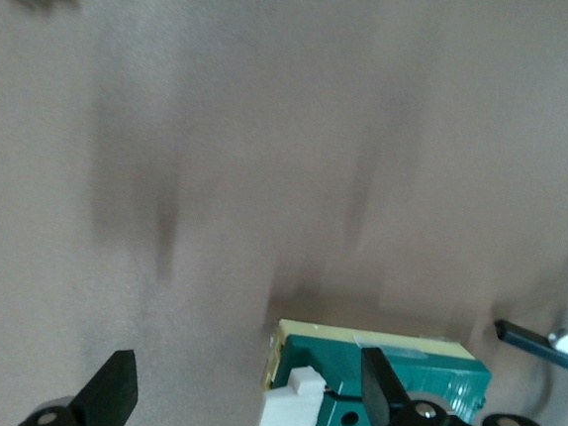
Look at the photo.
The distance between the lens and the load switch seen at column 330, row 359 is 7.2 in.
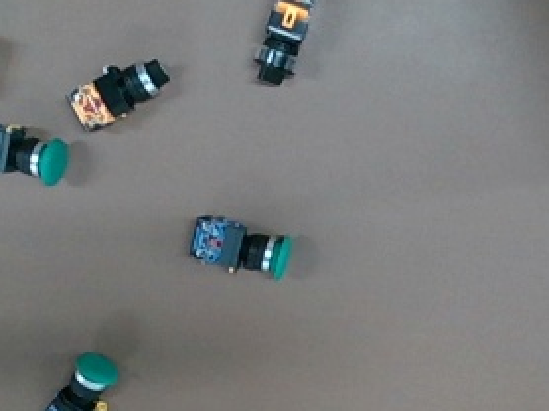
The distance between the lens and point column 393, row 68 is 24.4 in.
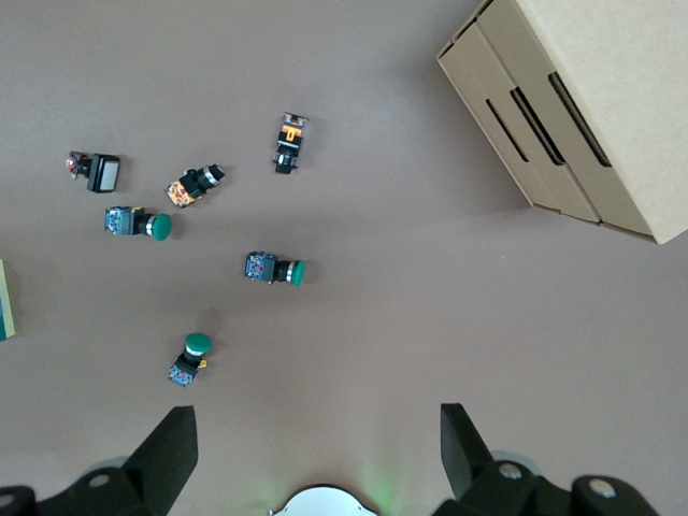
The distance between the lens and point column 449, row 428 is 5.3 in.
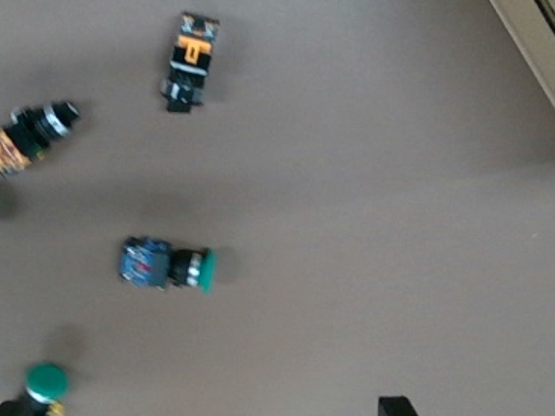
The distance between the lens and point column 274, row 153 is 19.5 in.
